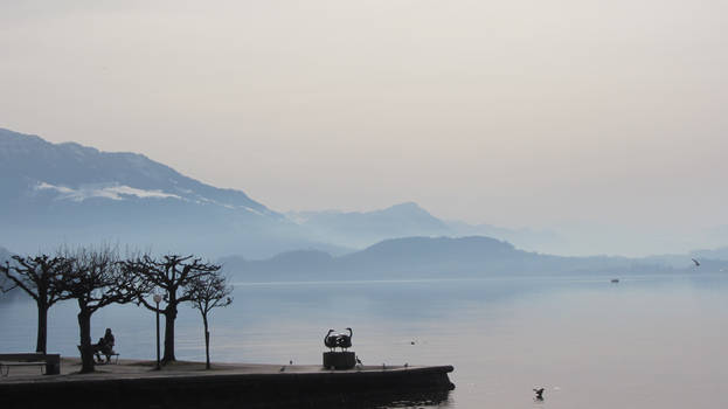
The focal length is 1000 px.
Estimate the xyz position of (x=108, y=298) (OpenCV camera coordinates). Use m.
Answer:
(-15.81, 5.81, 62.00)

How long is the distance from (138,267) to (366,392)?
774 inches

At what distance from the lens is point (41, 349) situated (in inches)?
2702

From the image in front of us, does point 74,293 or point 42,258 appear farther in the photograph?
point 42,258

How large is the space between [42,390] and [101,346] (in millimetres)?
13864

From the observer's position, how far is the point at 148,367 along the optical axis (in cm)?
6228

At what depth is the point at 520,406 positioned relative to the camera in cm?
6550

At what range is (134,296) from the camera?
67.0 metres

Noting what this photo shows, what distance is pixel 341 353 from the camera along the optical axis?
61656 mm

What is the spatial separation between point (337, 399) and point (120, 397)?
506 inches

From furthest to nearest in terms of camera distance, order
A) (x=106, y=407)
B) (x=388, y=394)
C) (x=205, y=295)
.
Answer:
(x=205, y=295) → (x=388, y=394) → (x=106, y=407)

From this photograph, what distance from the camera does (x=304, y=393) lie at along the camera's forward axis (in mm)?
57344

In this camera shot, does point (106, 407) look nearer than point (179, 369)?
Yes

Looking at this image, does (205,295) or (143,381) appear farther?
(205,295)

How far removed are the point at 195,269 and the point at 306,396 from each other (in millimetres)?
16934

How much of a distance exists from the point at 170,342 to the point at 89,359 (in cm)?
798

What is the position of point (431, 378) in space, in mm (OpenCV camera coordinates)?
(4304, 11019, 63719)

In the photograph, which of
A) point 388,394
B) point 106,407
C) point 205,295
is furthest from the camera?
point 205,295

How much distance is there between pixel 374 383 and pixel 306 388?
456cm

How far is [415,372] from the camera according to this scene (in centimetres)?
6231

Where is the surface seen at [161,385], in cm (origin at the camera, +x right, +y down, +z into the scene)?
(-1063, 950, 5278)

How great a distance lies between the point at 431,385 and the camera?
208ft

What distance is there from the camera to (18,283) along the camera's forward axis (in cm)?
7438
